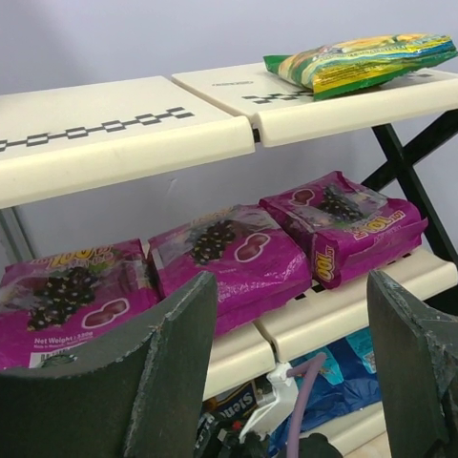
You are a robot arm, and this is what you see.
In the photo, the blue candy bag at (345, 391) appears, relative to the purple bag at (233, 243), more to the right.
The blue candy bag at (345, 391) is the target; the vertical direction the purple bag at (233, 243) needs to travel in the image is down.
